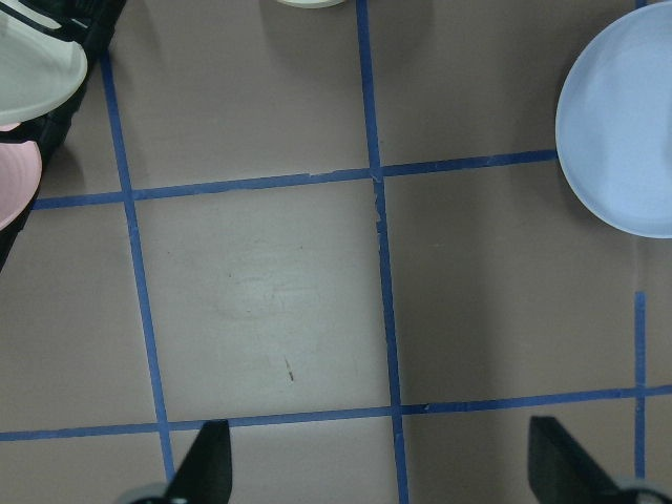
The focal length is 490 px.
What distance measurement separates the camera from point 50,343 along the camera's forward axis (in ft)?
1.629

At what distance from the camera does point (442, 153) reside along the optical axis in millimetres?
453

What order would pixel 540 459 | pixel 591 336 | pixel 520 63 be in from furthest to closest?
pixel 591 336 → pixel 520 63 → pixel 540 459

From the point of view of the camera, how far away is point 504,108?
44.5cm

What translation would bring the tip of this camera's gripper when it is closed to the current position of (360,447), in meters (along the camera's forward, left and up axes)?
(0.342, -0.009, -0.145)

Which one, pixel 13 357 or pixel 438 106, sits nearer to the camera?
pixel 438 106

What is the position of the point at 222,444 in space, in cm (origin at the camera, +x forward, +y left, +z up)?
(13.5, 3.3, -5.4)

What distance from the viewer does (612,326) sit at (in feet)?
1.554

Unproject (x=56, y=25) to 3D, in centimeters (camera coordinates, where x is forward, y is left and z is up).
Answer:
(41.3, 24.3, 19.3)

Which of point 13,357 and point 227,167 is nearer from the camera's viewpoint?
point 227,167

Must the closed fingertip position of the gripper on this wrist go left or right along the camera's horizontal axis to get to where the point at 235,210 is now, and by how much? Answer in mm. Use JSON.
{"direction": "left", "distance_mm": 113}

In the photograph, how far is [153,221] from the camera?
1.551 feet

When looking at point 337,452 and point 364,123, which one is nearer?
point 364,123

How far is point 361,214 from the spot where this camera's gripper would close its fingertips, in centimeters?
31.8

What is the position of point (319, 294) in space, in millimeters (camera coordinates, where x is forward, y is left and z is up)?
(478, 21, -43)

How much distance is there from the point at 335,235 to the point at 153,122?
202 millimetres

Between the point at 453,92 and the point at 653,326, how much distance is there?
0.299 m

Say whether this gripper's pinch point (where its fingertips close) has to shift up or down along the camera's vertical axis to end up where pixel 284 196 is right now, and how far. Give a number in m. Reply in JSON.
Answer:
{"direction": "up", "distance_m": 0.110}

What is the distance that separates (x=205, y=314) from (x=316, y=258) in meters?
0.126

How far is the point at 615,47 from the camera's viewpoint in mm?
426

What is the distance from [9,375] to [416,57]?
51.7 centimetres

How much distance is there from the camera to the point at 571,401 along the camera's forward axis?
0.487 metres

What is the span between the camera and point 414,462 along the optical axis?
50.3 centimetres

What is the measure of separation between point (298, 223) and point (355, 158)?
82mm

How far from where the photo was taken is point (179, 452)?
510mm

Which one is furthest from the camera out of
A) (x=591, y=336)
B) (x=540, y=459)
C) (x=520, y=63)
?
(x=591, y=336)

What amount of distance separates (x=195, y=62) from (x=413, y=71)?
20.0 cm
